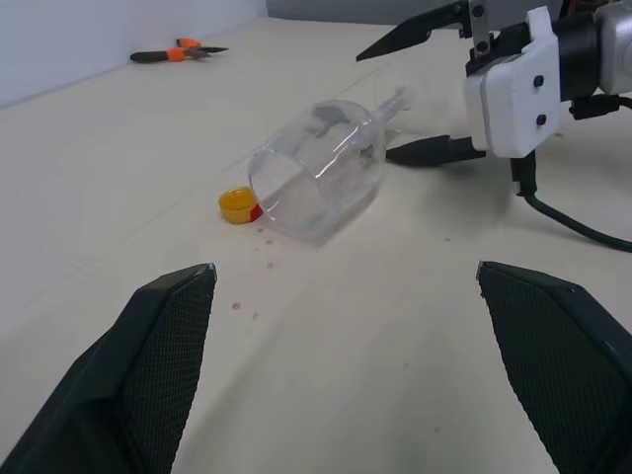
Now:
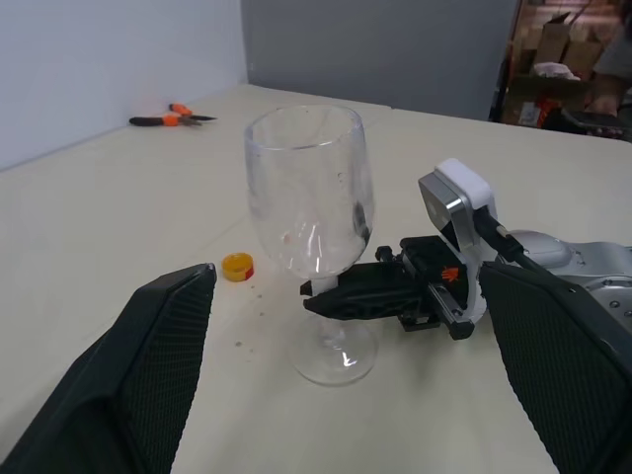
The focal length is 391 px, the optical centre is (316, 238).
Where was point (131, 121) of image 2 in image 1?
[133, 58]
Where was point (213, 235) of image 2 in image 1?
[214, 170]
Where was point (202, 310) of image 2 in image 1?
on the gripper
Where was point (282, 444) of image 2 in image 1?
out of view
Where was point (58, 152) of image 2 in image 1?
[48, 92]
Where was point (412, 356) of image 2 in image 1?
hidden
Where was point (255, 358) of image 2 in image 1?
[258, 326]
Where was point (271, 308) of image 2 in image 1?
[284, 257]
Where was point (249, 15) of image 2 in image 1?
out of view
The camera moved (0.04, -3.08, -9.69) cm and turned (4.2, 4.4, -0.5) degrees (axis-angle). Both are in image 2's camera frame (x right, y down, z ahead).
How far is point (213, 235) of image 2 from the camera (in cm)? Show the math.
In image 1: (214, 170)
Lens distortion: small
Corrected for the turn = (214, 170) rotated by (-4.2, -4.4, 0.5) degrees = (183, 197)
Disparity in y = 197 − 235 = -38 px
Pixels from centre = 197 − 238 = -41 px
Depth = (focal length × move down − pixels from centre × move ahead) ÷ disparity = (391 × (-3.08) − (-41) × (-9.69)) ÷ (-38) = (-1204.28 − 397.29) ÷ (-38) = -1601.57 ÷ (-38) = 42.1 cm
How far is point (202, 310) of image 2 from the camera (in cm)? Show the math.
In image 1: it moves with the camera, so can't triangulate
Depth by eye ≈ 9.1 cm
